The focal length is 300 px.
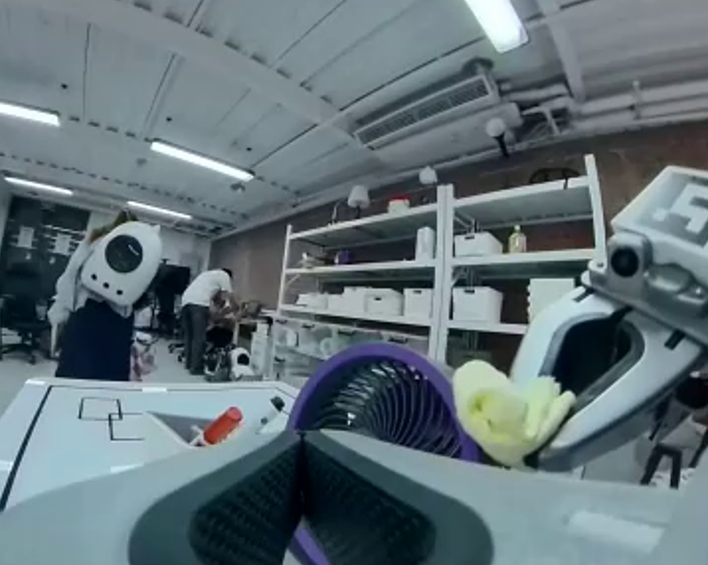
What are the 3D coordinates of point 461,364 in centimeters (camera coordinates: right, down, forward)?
(74.0, 55.1, 198.7)

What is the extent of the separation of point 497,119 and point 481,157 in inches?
25.08

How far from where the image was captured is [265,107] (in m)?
2.646

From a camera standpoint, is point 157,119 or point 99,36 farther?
point 157,119

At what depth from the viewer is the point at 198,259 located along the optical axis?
5.303 meters

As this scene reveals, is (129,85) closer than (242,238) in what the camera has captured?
Yes

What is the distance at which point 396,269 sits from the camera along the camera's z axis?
2.549 metres

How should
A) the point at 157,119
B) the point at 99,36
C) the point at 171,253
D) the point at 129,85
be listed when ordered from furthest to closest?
the point at 171,253
the point at 157,119
the point at 129,85
the point at 99,36

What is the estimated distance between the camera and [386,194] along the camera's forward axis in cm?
355.9

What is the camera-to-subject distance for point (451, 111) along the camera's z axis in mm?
2197

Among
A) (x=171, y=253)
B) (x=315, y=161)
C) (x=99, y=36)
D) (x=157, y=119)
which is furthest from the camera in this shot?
(x=171, y=253)

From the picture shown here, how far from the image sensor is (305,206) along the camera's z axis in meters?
4.472

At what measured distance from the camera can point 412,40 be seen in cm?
184.0

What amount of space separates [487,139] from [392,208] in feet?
3.499

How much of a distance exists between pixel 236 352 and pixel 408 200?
275.0 centimetres

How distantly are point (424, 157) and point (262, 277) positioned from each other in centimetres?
331.3

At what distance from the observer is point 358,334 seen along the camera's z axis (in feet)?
8.265

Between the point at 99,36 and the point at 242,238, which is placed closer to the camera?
the point at 99,36

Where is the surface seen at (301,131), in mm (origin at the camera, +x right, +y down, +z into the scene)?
(-539, -1683, 3067)

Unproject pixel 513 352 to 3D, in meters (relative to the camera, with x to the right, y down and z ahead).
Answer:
(1.300, 0.558, 2.319)

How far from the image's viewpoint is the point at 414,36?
5.914 feet

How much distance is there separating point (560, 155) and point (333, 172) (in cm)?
273.8

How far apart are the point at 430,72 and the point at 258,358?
3.751 meters
